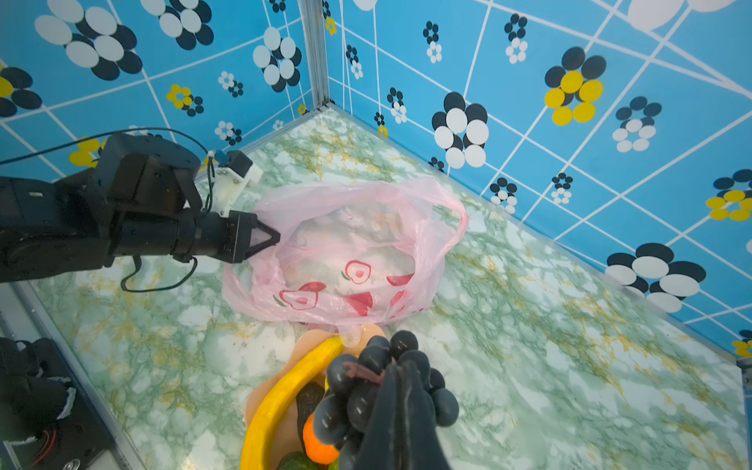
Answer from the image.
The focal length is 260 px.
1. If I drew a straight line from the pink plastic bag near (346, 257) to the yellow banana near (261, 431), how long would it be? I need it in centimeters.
28.8
